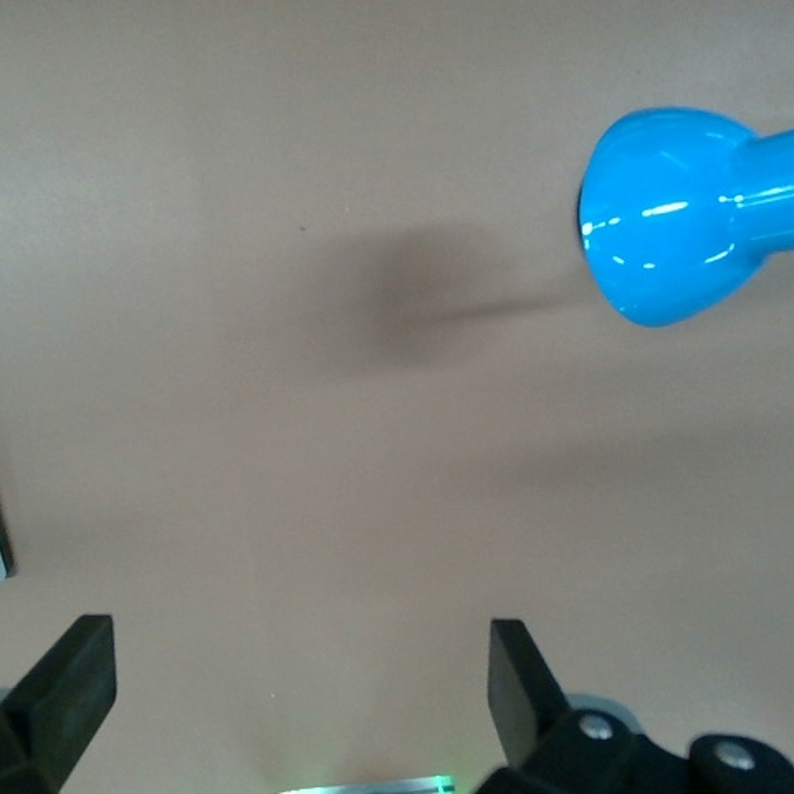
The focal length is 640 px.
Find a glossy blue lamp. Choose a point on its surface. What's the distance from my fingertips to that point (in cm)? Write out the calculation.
Where the fingertips would meet: at (307, 632), depth ~ 16.4 cm
Glossy blue lamp: at (688, 199), depth ~ 31.8 cm
Forward = object depth - fingertip depth = 31.8 - 16.4 = 15.4 cm
Right of the fingertips ~ 18.1 cm
Down from the fingertips ~ -16.0 cm
Total distance = sqrt(forward**2 + right**2 + down**2) = sqrt(15.4**2 + 18.1**2 + (-16.0)**2) = 28.6 cm
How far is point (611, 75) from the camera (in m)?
0.535
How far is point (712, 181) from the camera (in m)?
0.309
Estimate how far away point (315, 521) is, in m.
0.616
